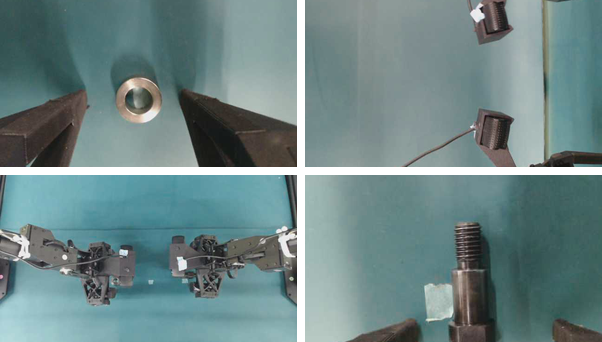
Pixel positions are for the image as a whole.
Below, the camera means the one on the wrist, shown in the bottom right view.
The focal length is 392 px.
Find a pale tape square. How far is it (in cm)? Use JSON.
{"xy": [439, 300], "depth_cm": 16.1}
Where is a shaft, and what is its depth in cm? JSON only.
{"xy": [469, 303], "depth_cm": 14.7}
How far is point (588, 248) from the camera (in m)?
0.16
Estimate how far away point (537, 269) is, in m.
0.16
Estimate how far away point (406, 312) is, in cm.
16.2
